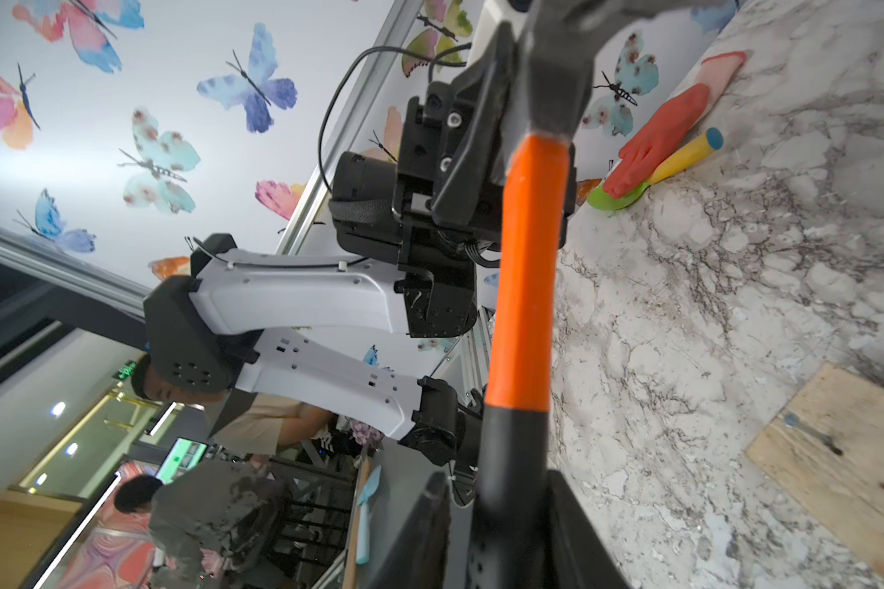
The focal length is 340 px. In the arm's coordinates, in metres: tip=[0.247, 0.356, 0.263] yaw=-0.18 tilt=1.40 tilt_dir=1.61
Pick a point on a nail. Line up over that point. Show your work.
Nail: pixel (806, 430)
Going straight down, the gripper lands: below the image
Offset right in the image ≈ 0.053 m
Offset up in the image ≈ 0.066 m
Image right, in the arm's axes = (cos(yaw), sin(yaw)) = (cos(-0.18), sin(-0.18)) = (0.984, -0.179)
Image up, in the arm's axes = (-sin(yaw), cos(yaw)) = (0.179, 0.984)
Move = offset right × image right + offset up × image up = 0.053 × (0.984, -0.179) + 0.066 × (0.179, 0.984) = (0.064, 0.055) m
Goal = tip + move = (0.247, 0.356) + (0.064, 0.055) = (0.311, 0.411) m
Length of the move = √(0.064² + 0.055²) = 0.084 m
Lined up already (within 0.02 m)? 0.084 ≥ 0.02, so no
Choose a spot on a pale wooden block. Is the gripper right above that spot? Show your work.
Pale wooden block: pixel (862, 469)
Going straight down, the gripper lands: below the image
Offset right in the image ≈ 0.064 m
Offset up in the image ≈ 0.045 m
Image right, in the arm's axes = (cos(yaw), sin(yaw)) = (cos(-0.18), sin(-0.18)) = (0.984, -0.179)
Image up, in the arm's axes = (-sin(yaw), cos(yaw)) = (0.179, 0.984)
Move = offset right × image right + offset up × image up = 0.064 × (0.984, -0.179) + 0.045 × (0.179, 0.984) = (0.071, 0.033) m
Goal = tip + move = (0.247, 0.356) + (0.071, 0.033) = (0.318, 0.389) m
Length of the move = √(0.071² + 0.033²) = 0.078 m
Lined up (within 0.02 m)? 0.078 ≥ 0.02, so no
